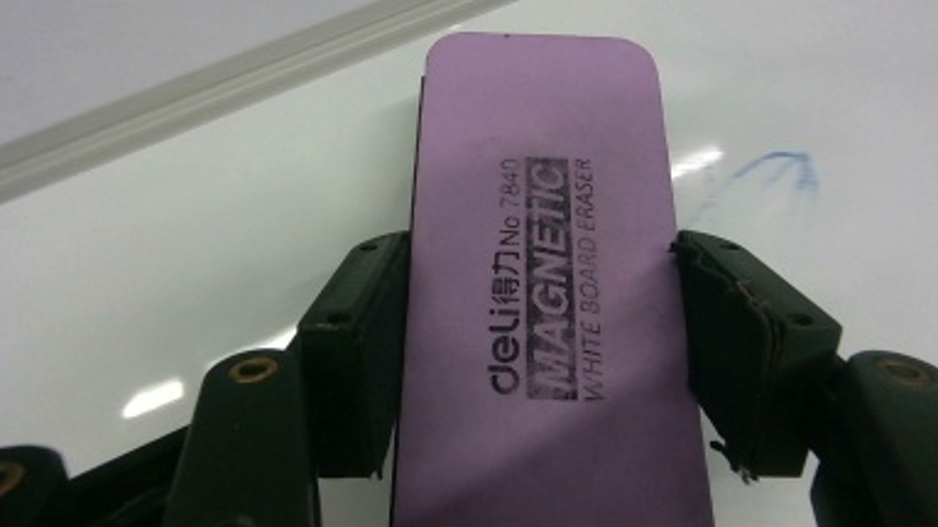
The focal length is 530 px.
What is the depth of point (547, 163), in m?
0.10
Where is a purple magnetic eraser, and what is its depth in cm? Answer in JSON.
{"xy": [552, 459], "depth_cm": 7.6}
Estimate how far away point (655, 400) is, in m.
0.08
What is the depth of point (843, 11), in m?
0.15
